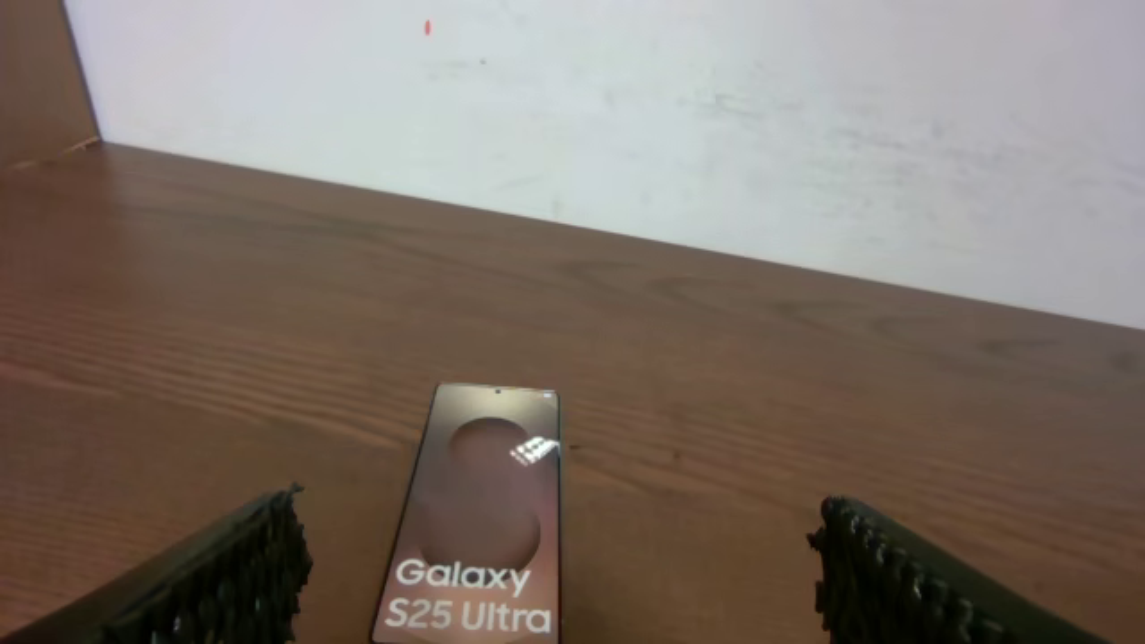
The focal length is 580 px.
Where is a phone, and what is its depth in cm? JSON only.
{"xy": [471, 591], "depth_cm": 24.8}
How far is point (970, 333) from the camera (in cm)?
55.6
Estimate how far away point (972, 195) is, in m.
0.58
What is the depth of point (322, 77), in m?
0.56
